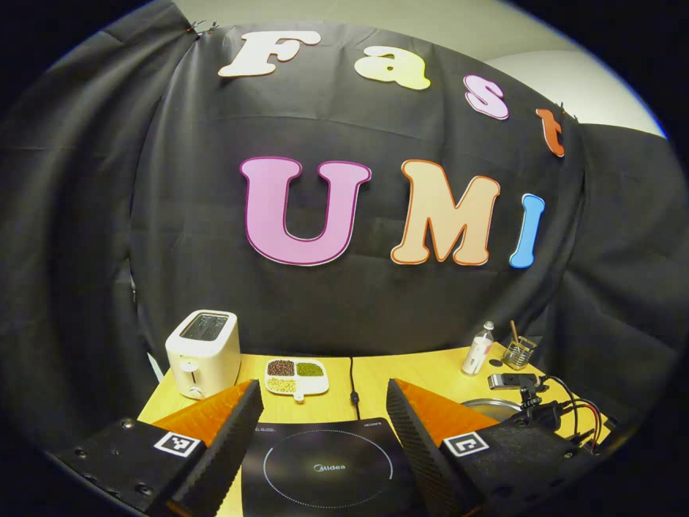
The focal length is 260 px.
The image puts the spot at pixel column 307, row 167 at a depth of 56.5 centimeters.
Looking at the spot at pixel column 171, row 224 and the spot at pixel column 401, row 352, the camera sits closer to the spot at pixel column 171, row 224.
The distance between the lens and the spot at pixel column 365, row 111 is 54.8 centimeters.
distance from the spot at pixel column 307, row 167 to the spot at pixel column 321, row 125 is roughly 13.4 centimeters
